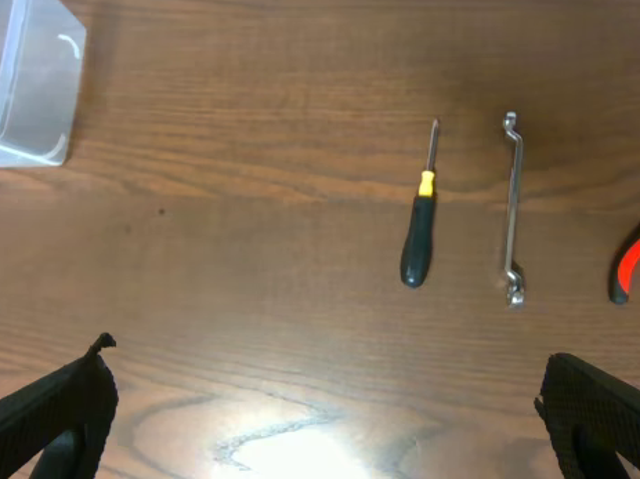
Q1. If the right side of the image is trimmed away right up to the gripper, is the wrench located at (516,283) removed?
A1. yes

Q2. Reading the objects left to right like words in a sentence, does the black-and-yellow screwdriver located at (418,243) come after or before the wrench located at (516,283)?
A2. before

